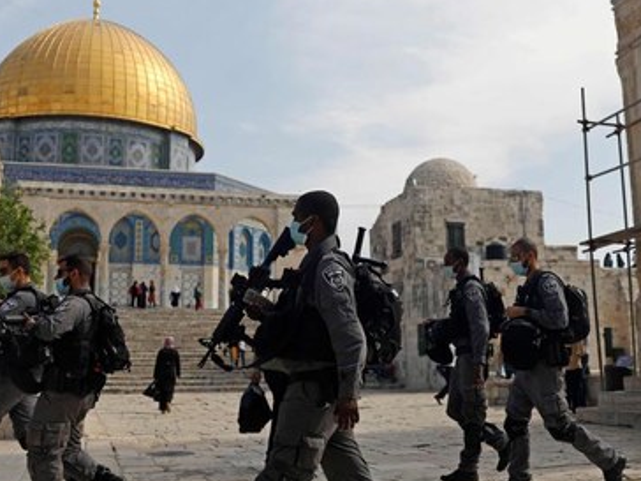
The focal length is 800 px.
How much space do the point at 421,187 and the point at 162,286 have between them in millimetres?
11973

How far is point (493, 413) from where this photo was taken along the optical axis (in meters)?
12.9

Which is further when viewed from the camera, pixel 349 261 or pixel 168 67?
pixel 168 67

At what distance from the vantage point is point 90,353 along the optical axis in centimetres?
476

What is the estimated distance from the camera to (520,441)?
207 inches

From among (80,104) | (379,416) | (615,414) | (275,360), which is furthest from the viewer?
(80,104)

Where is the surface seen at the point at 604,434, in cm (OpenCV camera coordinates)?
(328, 223, 913)

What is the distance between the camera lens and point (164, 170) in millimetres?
38462

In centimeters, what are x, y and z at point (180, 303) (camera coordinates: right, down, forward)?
(-590, 268, 3433)

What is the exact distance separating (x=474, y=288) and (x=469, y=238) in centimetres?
2431

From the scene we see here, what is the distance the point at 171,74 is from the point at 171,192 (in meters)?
8.57

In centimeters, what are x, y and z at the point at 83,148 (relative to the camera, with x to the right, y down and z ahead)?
(-1085, -421, 3737)

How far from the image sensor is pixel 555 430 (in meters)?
5.03

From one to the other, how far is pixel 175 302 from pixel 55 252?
524 cm

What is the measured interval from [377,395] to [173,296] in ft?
51.2

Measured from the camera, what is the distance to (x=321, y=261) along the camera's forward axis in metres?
3.36

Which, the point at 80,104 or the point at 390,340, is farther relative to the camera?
the point at 80,104

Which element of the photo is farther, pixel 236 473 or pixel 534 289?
pixel 236 473

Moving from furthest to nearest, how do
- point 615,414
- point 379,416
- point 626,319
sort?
point 626,319 → point 379,416 → point 615,414

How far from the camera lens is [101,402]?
56.7ft

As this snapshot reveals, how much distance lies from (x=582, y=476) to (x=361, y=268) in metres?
3.37

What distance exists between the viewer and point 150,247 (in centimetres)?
3478

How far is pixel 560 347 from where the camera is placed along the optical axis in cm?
521
